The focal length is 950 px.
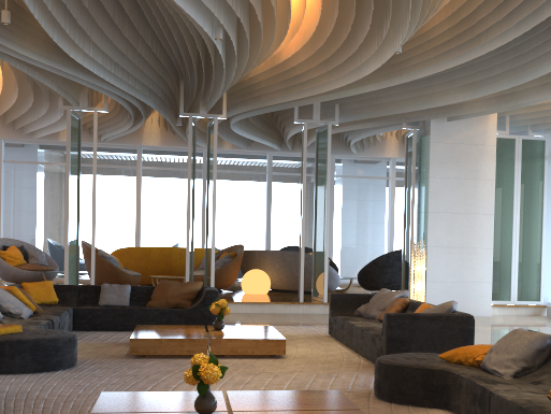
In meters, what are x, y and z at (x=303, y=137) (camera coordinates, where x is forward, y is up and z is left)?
(17.95, 1.29, -0.53)

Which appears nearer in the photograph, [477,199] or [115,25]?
[115,25]

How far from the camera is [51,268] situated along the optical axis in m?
21.3

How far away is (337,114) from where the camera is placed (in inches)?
682

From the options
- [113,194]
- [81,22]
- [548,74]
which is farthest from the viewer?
[113,194]

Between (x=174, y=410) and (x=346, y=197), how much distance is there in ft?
62.4

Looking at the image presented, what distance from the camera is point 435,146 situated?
17.0 m

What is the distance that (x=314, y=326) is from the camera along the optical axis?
46.8ft

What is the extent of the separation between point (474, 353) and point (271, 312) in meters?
9.79

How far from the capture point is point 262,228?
24367 mm

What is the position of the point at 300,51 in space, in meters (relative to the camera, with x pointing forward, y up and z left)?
(13.88, 2.22, -0.37)

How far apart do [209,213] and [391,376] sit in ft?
34.0

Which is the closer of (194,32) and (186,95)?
(194,32)

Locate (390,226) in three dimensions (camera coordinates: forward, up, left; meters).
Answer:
(24.46, -0.49, -2.96)

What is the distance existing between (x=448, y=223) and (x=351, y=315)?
5.08m

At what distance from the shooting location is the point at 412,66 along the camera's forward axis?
12824mm

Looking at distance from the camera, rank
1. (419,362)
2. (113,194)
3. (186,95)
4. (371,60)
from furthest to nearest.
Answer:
(113,194), (186,95), (371,60), (419,362)

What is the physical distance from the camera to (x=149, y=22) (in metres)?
12.6

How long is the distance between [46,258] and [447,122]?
9.81 meters

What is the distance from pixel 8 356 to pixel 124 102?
8.67 metres

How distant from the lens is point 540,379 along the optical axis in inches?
256

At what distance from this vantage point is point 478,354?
7.25m

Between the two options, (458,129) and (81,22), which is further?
(458,129)
